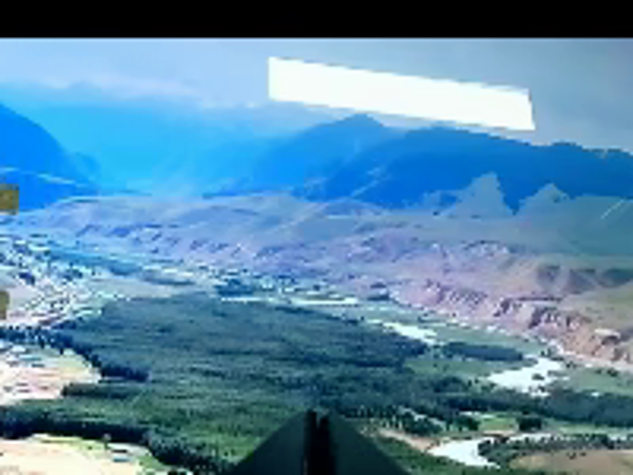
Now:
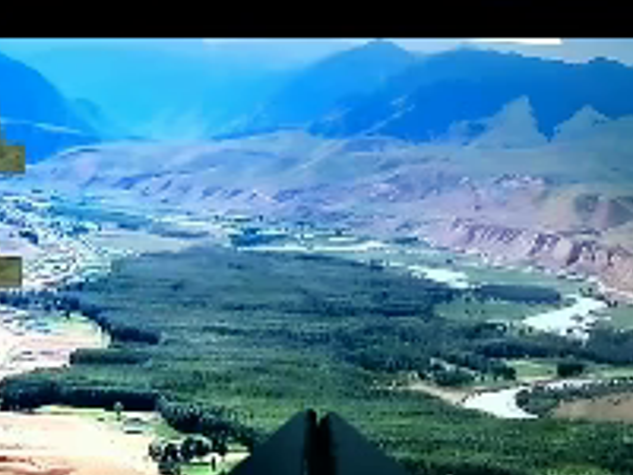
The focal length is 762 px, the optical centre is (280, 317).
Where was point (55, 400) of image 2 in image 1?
[47, 429]
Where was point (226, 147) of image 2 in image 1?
[215, 204]
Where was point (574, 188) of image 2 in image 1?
[537, 258]
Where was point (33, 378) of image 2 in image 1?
[27, 408]
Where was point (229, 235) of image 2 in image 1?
[214, 286]
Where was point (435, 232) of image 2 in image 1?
[407, 292]
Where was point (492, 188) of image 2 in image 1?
[460, 254]
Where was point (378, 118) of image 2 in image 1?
[356, 186]
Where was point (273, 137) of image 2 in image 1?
[259, 198]
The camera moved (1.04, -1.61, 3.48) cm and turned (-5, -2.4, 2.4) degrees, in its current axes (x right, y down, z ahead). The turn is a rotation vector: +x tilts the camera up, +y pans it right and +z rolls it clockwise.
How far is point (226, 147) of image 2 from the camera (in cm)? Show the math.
Same point in image 1: (215, 204)
Lens distortion: small
Corrected for the turn = (215, 204) rotated by (5, 2.4, -2.4) degrees = (240, 138)
Disparity in x = 240 − 226 = 14 px
Pixels from centre = 240 − 280 = -40 px
Depth = (focal length × move right − pixels from centre × move ahead) ÷ disparity = (762 × 1.04 − (-40) × 3.48) ÷ 14 = (792.48 − (-139.2)) ÷ 14 = 931.68 ÷ 14 = 66.5 cm
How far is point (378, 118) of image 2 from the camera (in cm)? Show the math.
Same point in image 1: (356, 186)
Lens distortion: small
Corrected for the turn = (356, 186) rotated by (5, 2.4, -2.4) degrees = (383, 112)
Disparity in y = 112 − 118 = -6 px, too small to triangulate
Depth by eye ≈ 69.3 cm
